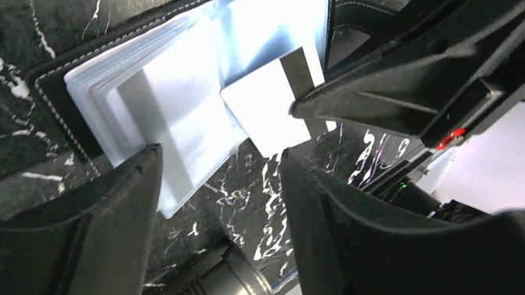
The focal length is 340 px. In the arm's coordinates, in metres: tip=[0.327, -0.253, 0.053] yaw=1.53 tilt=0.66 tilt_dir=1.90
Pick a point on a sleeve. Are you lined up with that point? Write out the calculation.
Sleeve: pixel (181, 100)
Going straight down, the gripper lands at: (191, 123)
Offset right in the image: about -0.004 m
Offset up in the image: about 0.016 m
Image right, in the arm's axes = (cos(yaw), sin(yaw)) = (cos(1.53), sin(1.53)) = (0.041, 0.999)
Image up, in the arm's axes = (-sin(yaw), cos(yaw)) = (-0.999, 0.041)
Move = offset right * image right + offset up * image up = -0.004 * (0.041, 0.999) + 0.016 * (-0.999, 0.041) = (-0.016, -0.003) m
New position = tip + move = (0.327, -0.253) + (-0.016, -0.003) = (0.311, -0.256) m
Length of the move = sqrt((-0.016)^2 + (-0.003)^2) = 0.016 m
Lined up (within 0.02 m)? 0.016 < 0.02, so yes
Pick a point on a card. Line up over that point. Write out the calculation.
Card: pixel (263, 113)
Going straight down, the gripper lands at: (191, 123)
Offset right in the image: about 0.048 m
Offset up in the image: about -0.015 m (measured parallel to the ground, though from here the point appears above the landing spot)
Image right, in the arm's axes = (cos(yaw), sin(yaw)) = (cos(1.53), sin(1.53)) = (0.041, 0.999)
Image up, in the arm's axes = (-sin(yaw), cos(yaw)) = (-0.999, 0.041)
Move = offset right * image right + offset up * image up = 0.048 * (0.041, 0.999) + (-0.015) * (-0.999, 0.041) = (0.017, 0.047) m
New position = tip + move = (0.327, -0.253) + (0.017, 0.047) = (0.344, -0.206) m
Length of the move = sqrt(0.017^2 + 0.047^2) = 0.050 m
Lined up already (within 0.02 m)? 0.050 >= 0.02, so no
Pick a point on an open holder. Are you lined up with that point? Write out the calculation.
Open holder: pixel (46, 89)
Going straight down, the gripper lands at: (191, 123)
Offset right in the image: about -0.054 m
Offset up in the image: about 0.035 m
Image right, in the arm's axes = (cos(yaw), sin(yaw)) = (cos(1.53), sin(1.53)) = (0.041, 0.999)
Image up, in the arm's axes = (-sin(yaw), cos(yaw)) = (-0.999, 0.041)
Move = offset right * image right + offset up * image up = -0.054 * (0.041, 0.999) + 0.035 * (-0.999, 0.041) = (-0.037, -0.053) m
New position = tip + move = (0.327, -0.253) + (-0.037, -0.053) = (0.290, -0.306) m
Length of the move = sqrt((-0.037)^2 + (-0.053)^2) = 0.065 m
Lined up (within 0.02 m)? 0.065 >= 0.02, so no
